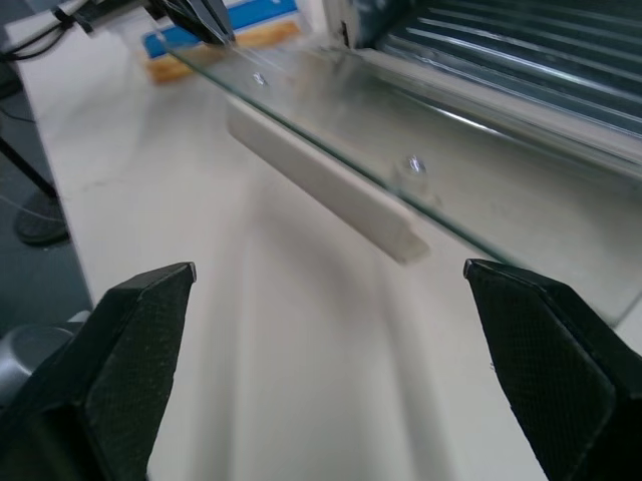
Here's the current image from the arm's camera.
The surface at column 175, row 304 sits 9 centimeters from the camera.
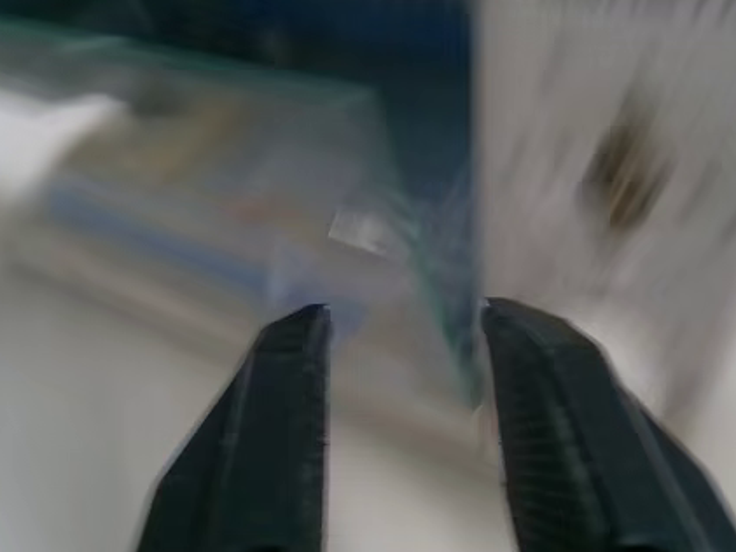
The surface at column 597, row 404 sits 7 centimeters from the camera.
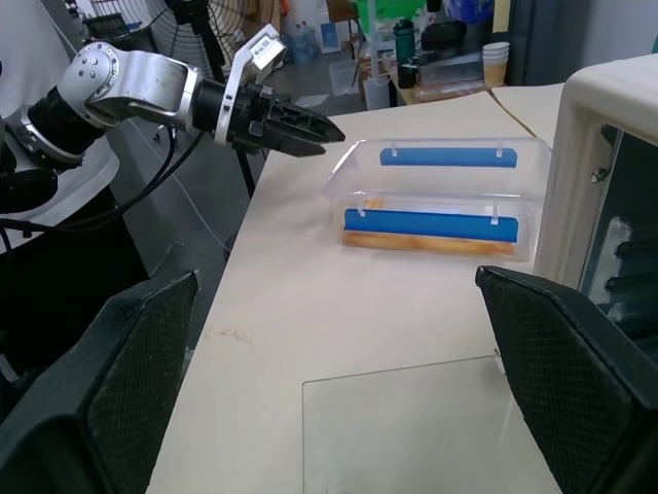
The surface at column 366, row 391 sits 26 centimeters from the camera.
